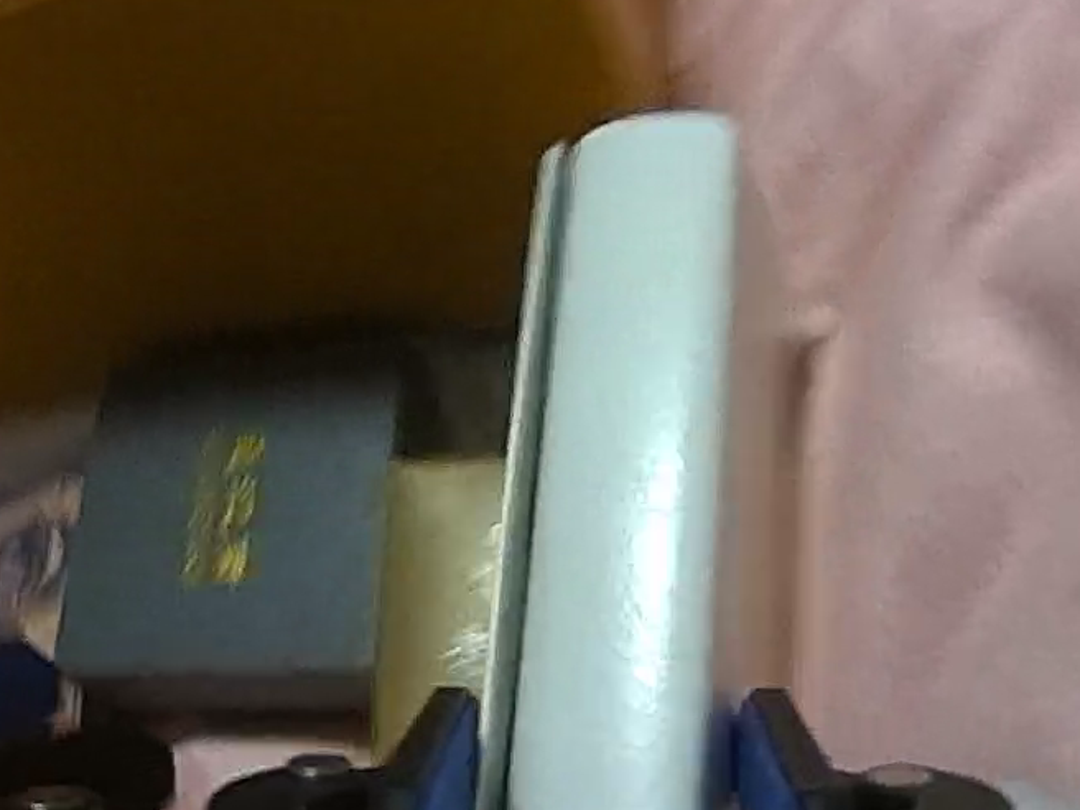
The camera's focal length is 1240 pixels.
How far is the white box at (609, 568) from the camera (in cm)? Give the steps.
True span ≈ 2.5 cm
Endpoints: (505, 559), (716, 578)
Span in the image = sqrt((716 - 505)^2 + (578 - 559)^2) = 212 px
Depth = focal length * true span / span in the image = 1240 * 2.5 / 212 = 14.6 cm
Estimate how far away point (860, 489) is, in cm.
17.8
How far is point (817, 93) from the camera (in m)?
0.22
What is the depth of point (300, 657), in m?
0.23
